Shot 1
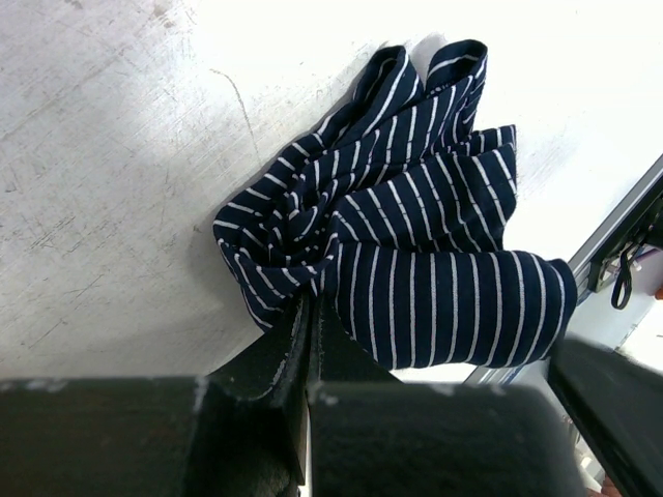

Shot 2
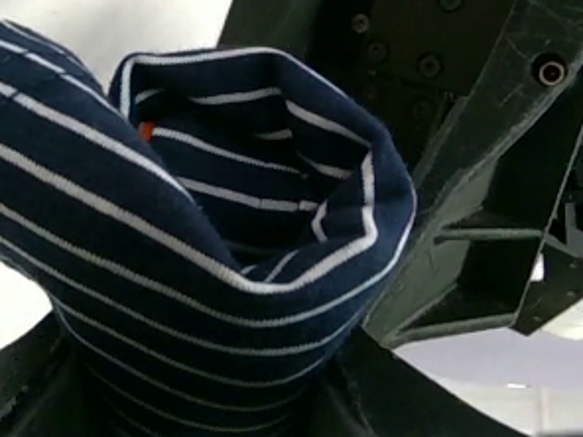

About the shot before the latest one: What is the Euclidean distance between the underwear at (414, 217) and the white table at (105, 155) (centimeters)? Around 9.6 cm.
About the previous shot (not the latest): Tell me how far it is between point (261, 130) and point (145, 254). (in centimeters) Around 4.8 cm, point to point.
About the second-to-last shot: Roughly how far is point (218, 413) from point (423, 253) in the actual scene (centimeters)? 11.0 cm or so.
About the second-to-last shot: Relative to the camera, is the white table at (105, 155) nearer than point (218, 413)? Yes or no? No
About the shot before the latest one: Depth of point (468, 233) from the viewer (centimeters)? Somewhere near 14.6 cm.
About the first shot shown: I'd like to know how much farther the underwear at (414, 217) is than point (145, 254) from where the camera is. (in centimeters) Approximately 3.0 cm.
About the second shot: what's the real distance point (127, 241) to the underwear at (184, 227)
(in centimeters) Somewhere around 0.7 cm.
